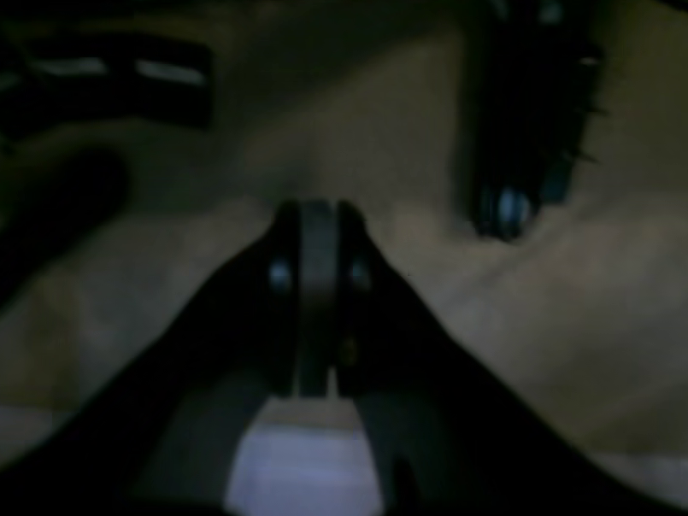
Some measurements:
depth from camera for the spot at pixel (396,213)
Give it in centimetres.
78.0 centimetres

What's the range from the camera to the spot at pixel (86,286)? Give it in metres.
0.908 metres

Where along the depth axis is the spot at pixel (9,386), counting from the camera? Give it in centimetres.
110.3 centimetres

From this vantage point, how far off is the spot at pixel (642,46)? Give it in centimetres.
63.4 centimetres

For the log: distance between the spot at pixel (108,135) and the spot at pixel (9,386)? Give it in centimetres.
80.3 centimetres

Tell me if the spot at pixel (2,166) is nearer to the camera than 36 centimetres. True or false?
False

